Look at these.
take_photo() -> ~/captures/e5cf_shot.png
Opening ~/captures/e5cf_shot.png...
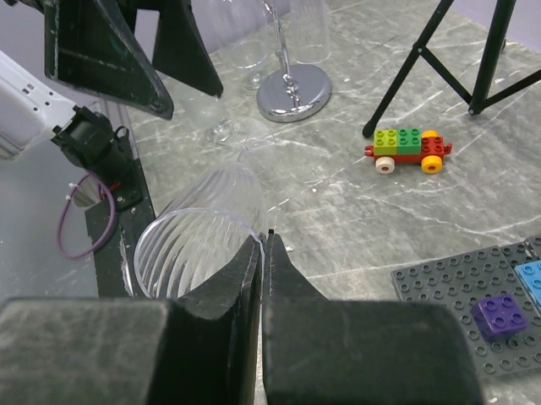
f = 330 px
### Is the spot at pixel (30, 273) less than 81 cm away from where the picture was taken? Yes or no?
yes

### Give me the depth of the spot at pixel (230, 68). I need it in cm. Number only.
76.5

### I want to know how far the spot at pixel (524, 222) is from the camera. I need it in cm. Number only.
41.2

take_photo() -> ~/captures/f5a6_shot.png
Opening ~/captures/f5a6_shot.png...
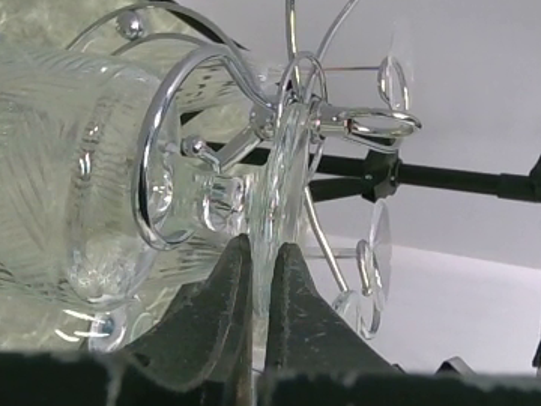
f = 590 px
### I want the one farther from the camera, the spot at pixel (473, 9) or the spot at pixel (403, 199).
spot at pixel (403, 199)

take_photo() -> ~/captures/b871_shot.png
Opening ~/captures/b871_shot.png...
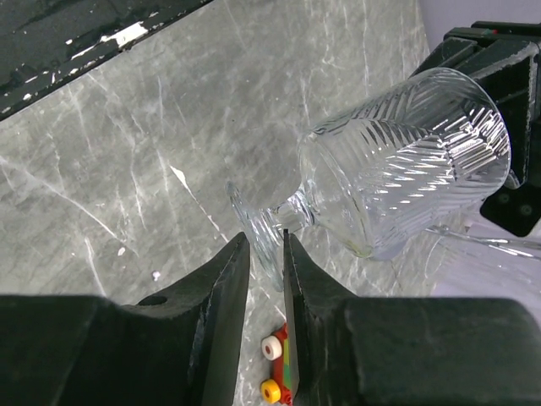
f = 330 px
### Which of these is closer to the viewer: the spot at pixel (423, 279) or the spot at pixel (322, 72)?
spot at pixel (322, 72)

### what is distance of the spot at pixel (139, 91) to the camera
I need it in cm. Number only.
28.9

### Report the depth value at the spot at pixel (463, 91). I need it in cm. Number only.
13.9

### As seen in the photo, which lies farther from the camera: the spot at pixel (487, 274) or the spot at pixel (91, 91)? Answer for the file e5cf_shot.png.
spot at pixel (487, 274)

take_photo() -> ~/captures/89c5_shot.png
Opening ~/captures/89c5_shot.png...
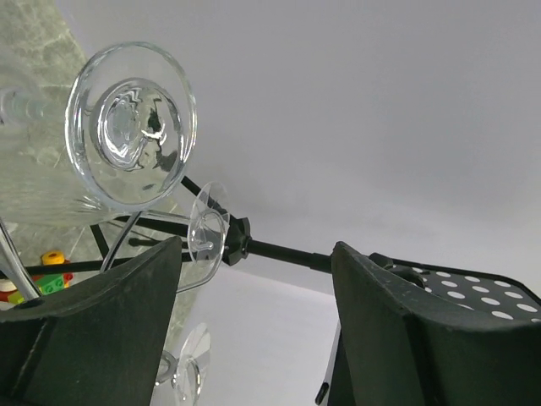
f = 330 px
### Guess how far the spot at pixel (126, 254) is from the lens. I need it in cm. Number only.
67.0

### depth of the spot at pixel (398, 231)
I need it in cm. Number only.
65.8

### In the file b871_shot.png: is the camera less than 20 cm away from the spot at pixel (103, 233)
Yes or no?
no

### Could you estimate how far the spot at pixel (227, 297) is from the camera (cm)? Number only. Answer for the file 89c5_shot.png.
104.6

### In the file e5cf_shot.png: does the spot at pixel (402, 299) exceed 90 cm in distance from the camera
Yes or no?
no

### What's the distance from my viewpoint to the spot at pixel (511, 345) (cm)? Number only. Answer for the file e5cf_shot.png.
33.0

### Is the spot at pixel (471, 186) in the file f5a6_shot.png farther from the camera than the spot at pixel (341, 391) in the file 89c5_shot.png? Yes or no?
yes

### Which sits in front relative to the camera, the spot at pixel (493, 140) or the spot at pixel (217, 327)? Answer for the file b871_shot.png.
spot at pixel (217, 327)

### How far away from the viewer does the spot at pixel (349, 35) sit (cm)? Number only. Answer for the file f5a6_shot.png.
68.1

